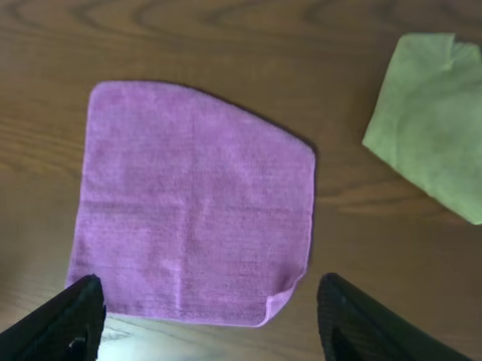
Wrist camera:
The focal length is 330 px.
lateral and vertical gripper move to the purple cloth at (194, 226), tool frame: left by 0.6 inches, down by 5.8 inches
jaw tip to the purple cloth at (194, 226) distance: 12.0 inches
